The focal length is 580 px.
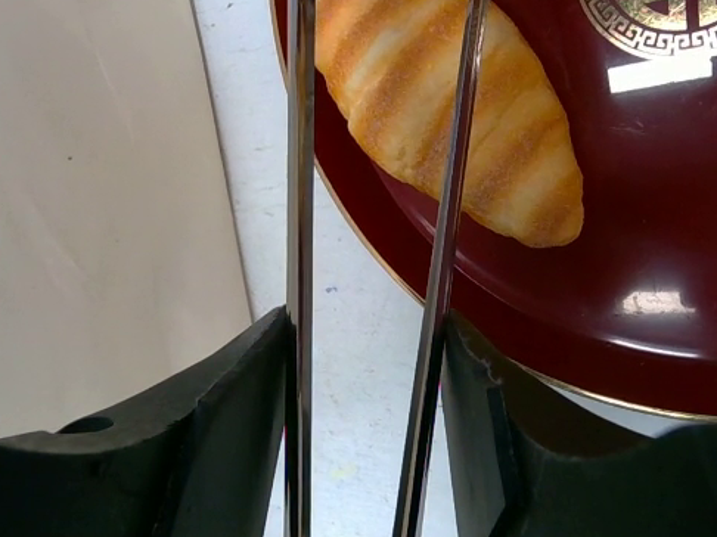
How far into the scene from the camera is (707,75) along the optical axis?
0.17 metres

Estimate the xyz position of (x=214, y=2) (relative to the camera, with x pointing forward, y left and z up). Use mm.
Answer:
(285, 71, 131)

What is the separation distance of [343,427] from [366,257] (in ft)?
0.33

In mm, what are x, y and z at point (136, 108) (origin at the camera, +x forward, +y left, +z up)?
(266, 101, 73)

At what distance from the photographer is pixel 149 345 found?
274mm

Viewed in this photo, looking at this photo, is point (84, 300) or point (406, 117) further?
point (84, 300)

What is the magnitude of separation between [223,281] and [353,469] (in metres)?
0.12

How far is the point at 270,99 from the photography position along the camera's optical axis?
28.2cm

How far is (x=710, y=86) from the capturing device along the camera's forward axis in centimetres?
17.6

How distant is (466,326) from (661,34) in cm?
12.6

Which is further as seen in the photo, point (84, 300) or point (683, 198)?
point (84, 300)

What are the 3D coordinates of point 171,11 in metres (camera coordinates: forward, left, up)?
(0.280, 0.090, 0.124)

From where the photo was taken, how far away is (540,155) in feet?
0.61

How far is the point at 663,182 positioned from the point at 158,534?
187 mm

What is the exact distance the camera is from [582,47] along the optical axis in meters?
0.19

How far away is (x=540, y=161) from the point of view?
0.18m

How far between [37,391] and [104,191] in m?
0.09

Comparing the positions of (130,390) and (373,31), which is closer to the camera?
(373,31)

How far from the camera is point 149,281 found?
27.3 centimetres

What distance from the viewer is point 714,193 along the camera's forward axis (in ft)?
0.60

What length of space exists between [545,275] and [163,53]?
204 millimetres

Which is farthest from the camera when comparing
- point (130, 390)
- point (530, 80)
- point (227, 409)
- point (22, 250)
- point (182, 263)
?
point (182, 263)

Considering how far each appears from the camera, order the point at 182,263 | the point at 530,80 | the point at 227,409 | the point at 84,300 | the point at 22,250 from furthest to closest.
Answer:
the point at 182,263 > the point at 84,300 > the point at 22,250 > the point at 530,80 > the point at 227,409
